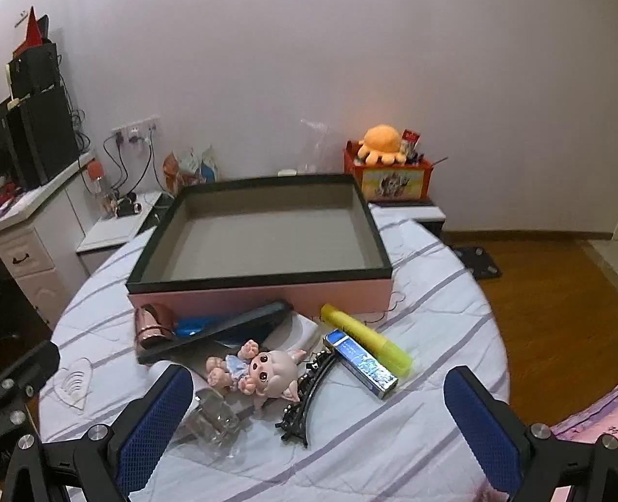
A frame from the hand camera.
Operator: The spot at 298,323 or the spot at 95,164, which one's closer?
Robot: spot at 298,323
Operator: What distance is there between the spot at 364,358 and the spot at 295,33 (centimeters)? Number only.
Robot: 118.2
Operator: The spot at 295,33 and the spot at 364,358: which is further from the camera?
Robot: spot at 295,33
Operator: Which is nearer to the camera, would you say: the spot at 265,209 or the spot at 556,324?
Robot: spot at 265,209
